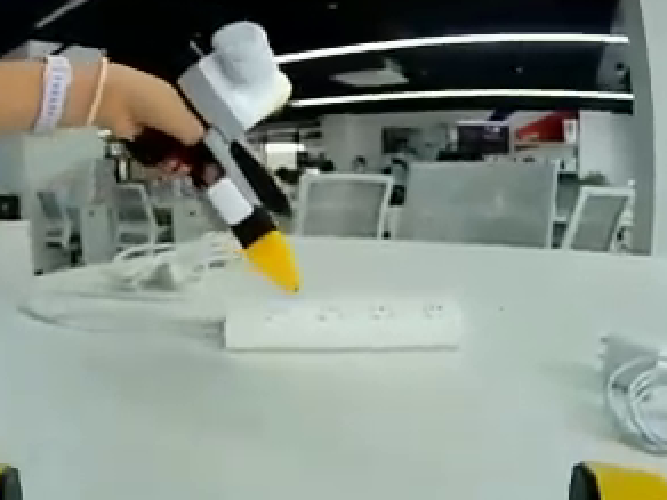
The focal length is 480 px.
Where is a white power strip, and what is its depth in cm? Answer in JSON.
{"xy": [286, 323], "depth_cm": 40.6}
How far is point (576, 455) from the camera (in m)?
0.221
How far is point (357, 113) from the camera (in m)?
4.822
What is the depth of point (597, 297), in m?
0.568
